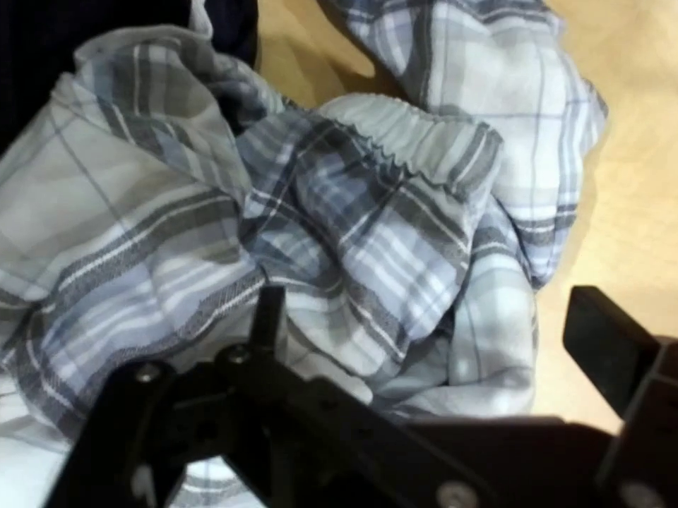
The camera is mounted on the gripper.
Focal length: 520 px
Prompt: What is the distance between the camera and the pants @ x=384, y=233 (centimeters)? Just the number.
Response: 23.0

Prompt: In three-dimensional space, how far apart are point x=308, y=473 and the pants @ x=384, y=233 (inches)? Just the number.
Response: 5.6

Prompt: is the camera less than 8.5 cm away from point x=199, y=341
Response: no

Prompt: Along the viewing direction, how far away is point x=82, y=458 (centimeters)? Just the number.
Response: 8.4

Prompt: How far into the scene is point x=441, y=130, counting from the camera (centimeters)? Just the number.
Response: 24.5

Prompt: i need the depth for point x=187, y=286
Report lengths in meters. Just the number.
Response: 0.208

